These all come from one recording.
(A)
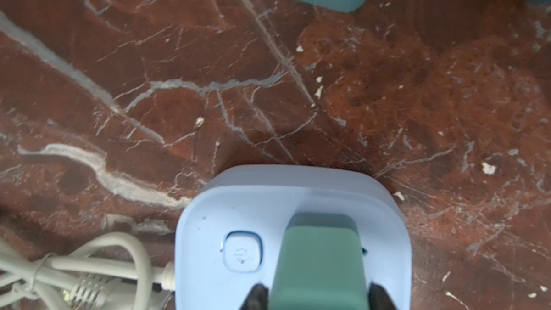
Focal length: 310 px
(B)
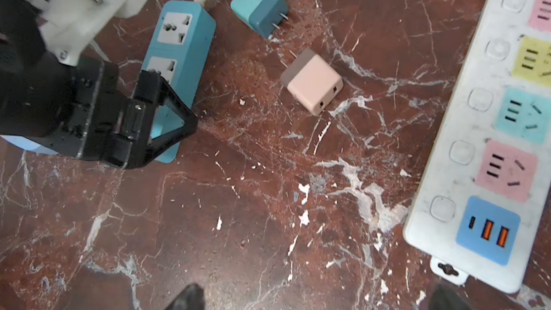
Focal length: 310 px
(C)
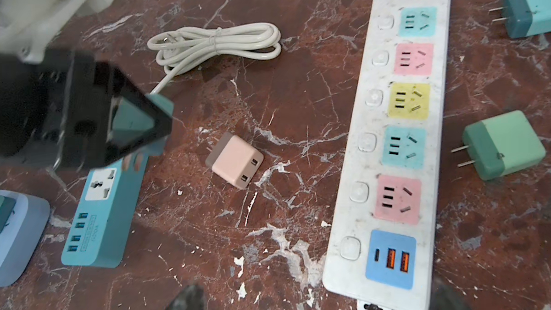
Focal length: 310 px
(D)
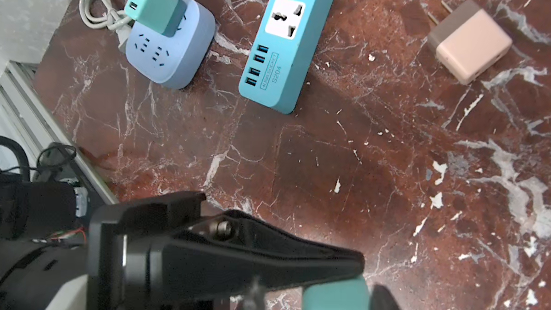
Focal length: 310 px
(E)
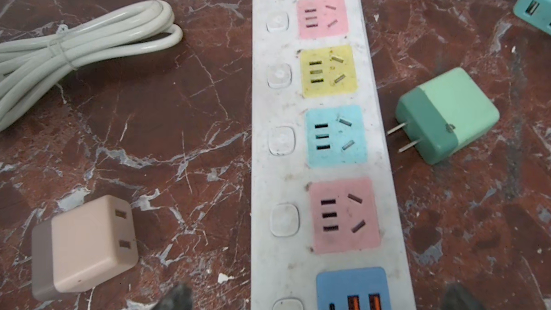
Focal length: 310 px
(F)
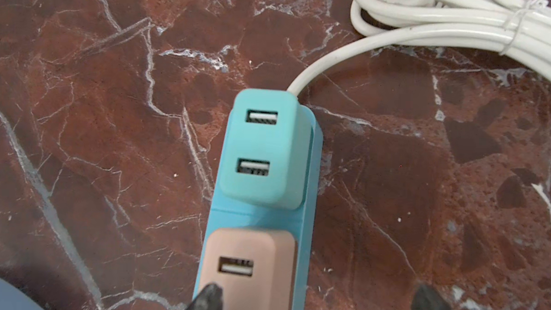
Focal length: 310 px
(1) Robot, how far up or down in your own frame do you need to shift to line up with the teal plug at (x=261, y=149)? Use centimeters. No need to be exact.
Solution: 3 up
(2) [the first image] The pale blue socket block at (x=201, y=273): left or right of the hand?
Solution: left
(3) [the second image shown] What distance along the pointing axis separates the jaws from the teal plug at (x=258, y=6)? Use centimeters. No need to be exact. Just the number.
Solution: 27
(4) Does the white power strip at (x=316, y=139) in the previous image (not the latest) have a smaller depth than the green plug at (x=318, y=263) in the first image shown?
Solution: No.
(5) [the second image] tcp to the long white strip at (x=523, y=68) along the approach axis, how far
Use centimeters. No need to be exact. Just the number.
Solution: 17
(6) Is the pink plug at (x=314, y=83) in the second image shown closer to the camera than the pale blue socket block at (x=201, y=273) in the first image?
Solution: No.
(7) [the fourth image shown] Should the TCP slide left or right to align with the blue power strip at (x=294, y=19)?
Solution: left
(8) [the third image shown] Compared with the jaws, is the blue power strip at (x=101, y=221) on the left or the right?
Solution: left
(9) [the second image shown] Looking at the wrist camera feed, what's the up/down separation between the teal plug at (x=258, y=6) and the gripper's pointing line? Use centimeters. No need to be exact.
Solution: 4 up
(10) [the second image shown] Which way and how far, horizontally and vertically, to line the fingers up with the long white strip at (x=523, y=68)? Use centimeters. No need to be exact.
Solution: 17 to the right, 1 up
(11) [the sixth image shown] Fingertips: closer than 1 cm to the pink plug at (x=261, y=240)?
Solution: No.
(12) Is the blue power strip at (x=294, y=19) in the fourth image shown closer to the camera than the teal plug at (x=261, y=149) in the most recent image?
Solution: No.
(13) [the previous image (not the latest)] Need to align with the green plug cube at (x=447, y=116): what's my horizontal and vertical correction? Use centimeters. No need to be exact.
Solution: 8 to the right, 1 up
